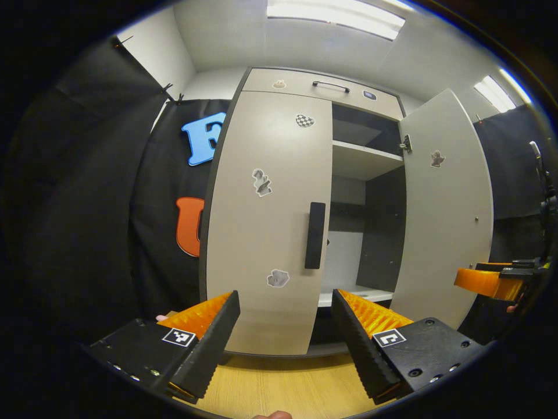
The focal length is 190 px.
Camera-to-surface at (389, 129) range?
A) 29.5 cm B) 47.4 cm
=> B
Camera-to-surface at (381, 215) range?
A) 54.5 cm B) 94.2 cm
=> A
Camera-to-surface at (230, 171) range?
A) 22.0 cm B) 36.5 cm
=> B
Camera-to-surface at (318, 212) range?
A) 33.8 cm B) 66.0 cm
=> A
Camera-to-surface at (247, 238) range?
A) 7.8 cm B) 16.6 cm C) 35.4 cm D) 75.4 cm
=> C
